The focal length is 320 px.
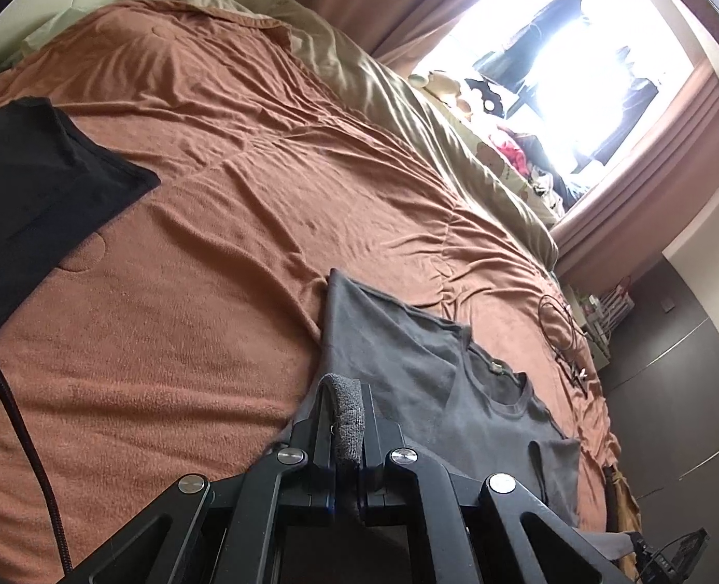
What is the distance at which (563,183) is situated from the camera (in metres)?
1.62

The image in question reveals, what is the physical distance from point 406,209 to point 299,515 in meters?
0.63

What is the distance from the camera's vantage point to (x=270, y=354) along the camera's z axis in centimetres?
25.0

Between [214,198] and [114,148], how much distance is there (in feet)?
0.50

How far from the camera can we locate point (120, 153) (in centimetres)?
27.0

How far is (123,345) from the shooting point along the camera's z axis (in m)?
0.17

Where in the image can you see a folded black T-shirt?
(4, 194)

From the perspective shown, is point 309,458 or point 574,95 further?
point 574,95

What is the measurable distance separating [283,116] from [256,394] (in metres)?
0.55

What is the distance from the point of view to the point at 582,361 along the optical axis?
789mm

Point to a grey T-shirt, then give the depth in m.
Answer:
[424,365], 0.343 m

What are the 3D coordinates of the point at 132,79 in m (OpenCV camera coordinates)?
(-0.337, -0.335, 0.314)

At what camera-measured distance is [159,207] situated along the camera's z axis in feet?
0.87

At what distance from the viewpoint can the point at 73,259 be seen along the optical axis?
18.0cm

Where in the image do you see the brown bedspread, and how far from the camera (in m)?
[185,313], 0.222 m

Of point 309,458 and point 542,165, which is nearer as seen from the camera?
point 309,458

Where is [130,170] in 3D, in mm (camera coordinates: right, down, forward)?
(-221, -124, 238)

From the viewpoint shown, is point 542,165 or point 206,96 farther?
point 542,165

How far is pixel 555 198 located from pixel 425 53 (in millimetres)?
1131

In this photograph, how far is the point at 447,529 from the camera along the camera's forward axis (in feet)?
0.17
